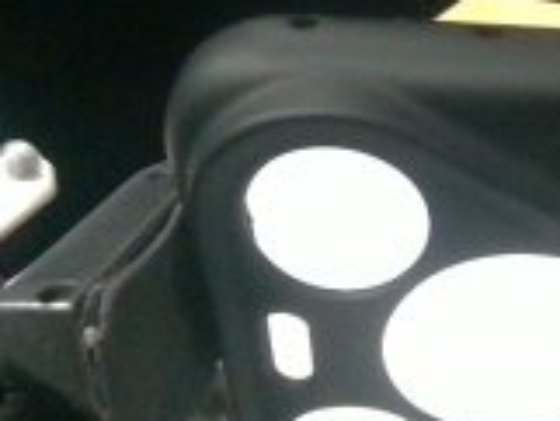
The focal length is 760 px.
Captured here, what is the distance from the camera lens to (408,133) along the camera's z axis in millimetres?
69

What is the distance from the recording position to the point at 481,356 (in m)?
0.082

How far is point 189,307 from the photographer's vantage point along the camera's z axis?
0.089 metres

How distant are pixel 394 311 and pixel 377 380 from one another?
0.010 metres

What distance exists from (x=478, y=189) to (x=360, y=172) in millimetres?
11

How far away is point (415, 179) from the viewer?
7.1 cm

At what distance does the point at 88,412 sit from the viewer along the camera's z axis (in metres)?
0.074

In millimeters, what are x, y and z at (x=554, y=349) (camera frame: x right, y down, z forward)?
(30, 15, 79)

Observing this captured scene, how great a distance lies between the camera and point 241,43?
7.4 cm

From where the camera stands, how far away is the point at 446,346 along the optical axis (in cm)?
8.2

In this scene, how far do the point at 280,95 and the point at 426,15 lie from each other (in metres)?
1.585

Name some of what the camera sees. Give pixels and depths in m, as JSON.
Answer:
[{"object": "black phone case", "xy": [558, 311], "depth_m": 0.076}]

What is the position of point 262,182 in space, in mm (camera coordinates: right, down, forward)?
(-1, -3, 75)

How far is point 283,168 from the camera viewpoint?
74mm

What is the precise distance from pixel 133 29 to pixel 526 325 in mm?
1124
